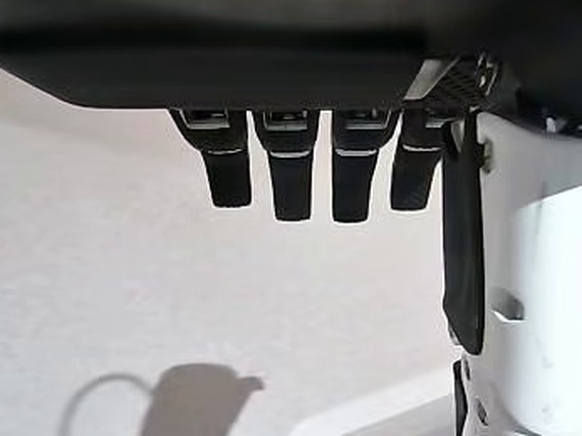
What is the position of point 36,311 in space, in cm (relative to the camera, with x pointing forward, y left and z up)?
(61.9, 28.1, -10.4)

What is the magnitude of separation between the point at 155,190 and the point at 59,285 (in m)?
0.173

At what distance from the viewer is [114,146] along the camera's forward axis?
766mm

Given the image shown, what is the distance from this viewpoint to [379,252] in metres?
0.758

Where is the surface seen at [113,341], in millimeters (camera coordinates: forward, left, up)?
(617, 198, -139)

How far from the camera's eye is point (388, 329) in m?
0.696

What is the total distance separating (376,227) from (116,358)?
15.25 inches

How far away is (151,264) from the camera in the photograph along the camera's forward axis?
2.227 feet

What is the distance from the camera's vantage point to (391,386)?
655 mm

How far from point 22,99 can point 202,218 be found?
0.987 feet

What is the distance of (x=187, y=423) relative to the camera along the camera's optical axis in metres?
0.584

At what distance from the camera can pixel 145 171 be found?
2.469 ft

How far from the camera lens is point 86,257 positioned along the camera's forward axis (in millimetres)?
668

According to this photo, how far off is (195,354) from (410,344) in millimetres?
272

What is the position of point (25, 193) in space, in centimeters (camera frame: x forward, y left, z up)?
(70.1, 32.6, 2.8)

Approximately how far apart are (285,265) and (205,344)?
0.490 ft

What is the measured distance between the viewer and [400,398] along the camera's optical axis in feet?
2.130

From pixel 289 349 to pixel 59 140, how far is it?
16.35 inches
